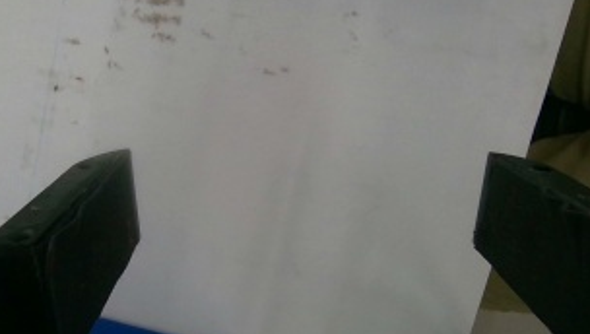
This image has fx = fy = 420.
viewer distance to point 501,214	3.7 inches
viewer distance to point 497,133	10.2 inches
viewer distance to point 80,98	10.1 inches
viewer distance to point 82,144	10.3 inches
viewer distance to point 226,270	10.7 inches
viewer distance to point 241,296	10.8 inches
